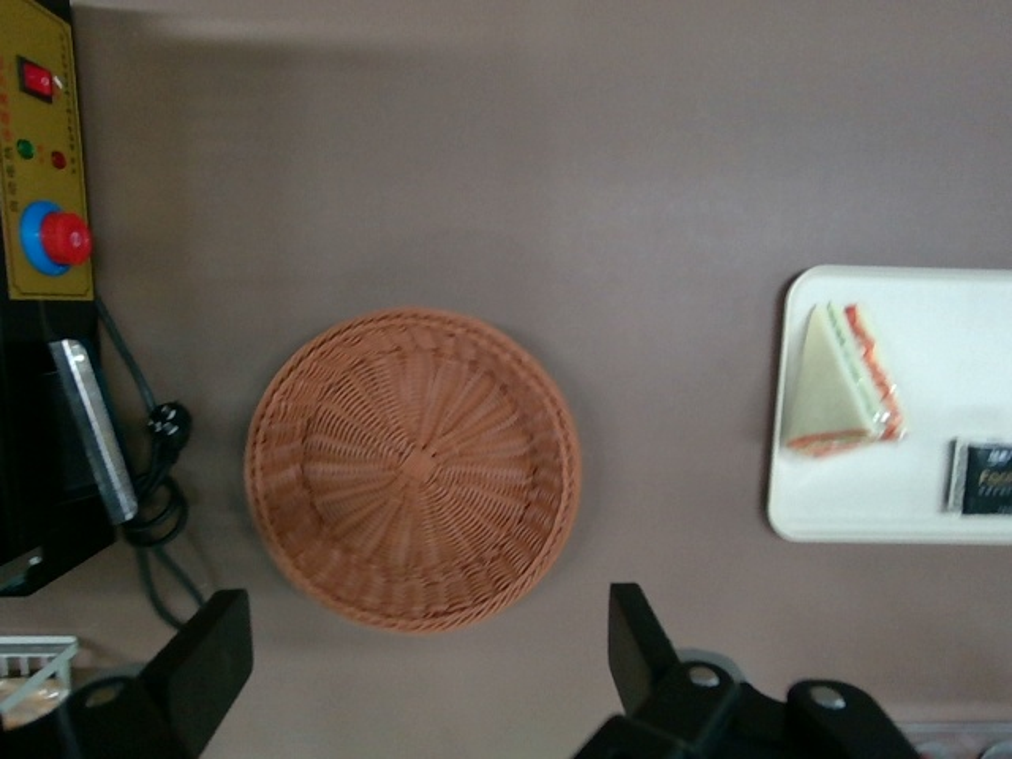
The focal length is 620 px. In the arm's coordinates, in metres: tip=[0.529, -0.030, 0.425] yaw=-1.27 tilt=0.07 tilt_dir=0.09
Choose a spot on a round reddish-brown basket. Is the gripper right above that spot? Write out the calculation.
Round reddish-brown basket: pixel (413, 449)
Going straight down, the gripper lands at: (488, 401)
Offset right in the image: about -0.071 m
Offset up in the image: about -0.044 m
Image right, in the arm's axes = (cos(yaw), sin(yaw)) = (cos(-1.27), sin(-1.27)) = (0.296, -0.955)
Image up, in the arm's axes = (-sin(yaw), cos(yaw)) = (0.955, 0.296)
Move = offset right * image right + offset up * image up = -0.071 * (0.296, -0.955) + (-0.044) * (0.955, 0.296) = (-0.063, 0.055) m
Goal = tip + move = (0.529, -0.030) + (-0.063, 0.055) = (0.466, 0.025) m
Length of the move = sqrt((-0.063)^2 + 0.055^2) = 0.084 m
Lined up (within 0.02 m)? 0.084 >= 0.02, so no
